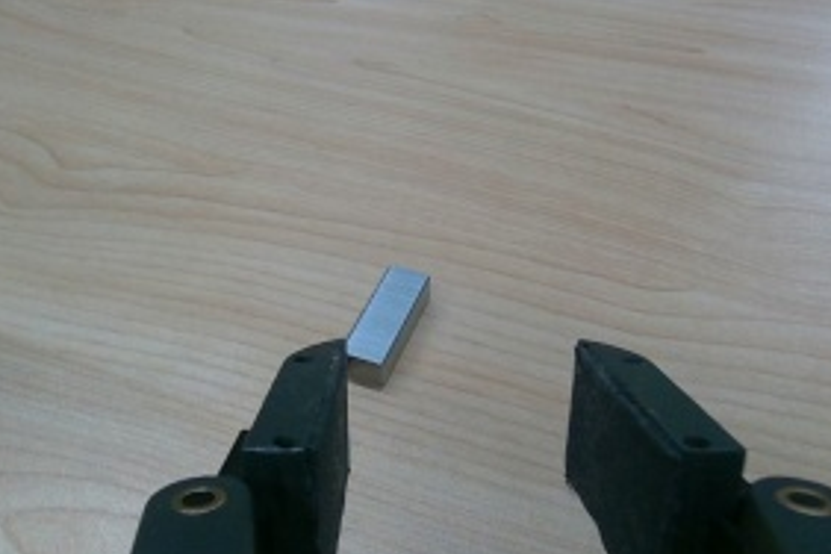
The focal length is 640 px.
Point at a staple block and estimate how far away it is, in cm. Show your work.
Pixel: (393, 325)
Edge pixels: (360, 312), (407, 337)
Span in the image = √((407 - 360)² + (337 - 312)²) = 53 px
Physical span ≈ 1.5 cm
Distance = focal length × physical span / span in the image = 640 × 1.5 / 53 = 18.1 cm
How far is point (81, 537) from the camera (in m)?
0.146
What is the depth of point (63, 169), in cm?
23.6
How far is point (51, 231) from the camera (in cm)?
21.5
